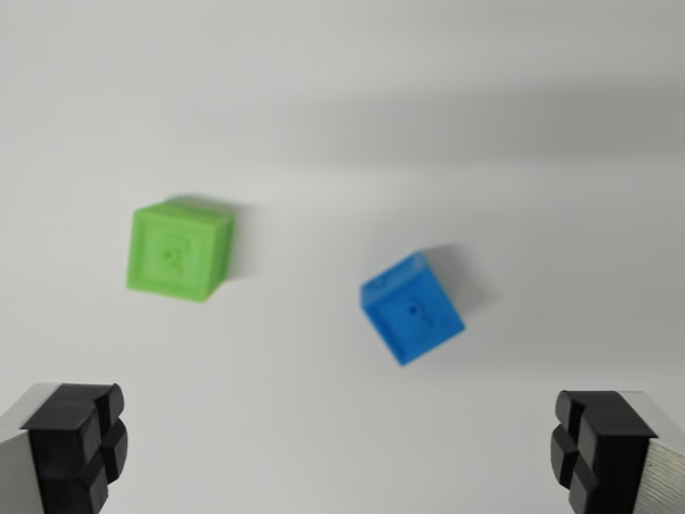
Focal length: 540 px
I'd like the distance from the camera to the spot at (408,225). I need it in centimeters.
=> 40.9 cm
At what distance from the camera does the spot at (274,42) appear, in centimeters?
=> 38.6 cm
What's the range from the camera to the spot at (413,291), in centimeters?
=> 36.9 cm
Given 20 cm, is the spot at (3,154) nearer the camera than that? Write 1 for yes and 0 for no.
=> 0
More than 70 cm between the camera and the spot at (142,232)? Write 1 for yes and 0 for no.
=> 0
